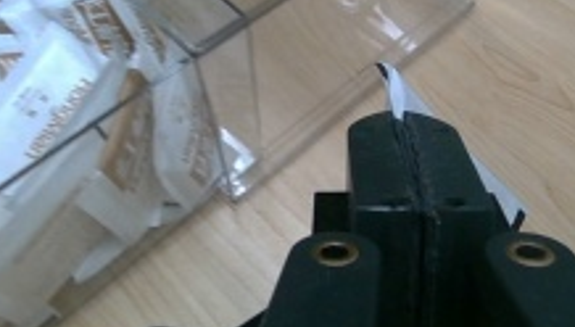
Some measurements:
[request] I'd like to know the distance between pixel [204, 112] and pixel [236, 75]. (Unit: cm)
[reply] 1.7
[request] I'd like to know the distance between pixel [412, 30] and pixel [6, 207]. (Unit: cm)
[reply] 20.4
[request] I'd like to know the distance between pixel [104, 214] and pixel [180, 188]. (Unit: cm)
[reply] 3.8
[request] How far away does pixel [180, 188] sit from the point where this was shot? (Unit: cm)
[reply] 24.9
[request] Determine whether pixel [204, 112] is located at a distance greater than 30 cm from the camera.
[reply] Nope
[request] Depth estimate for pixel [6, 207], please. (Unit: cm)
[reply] 19.6
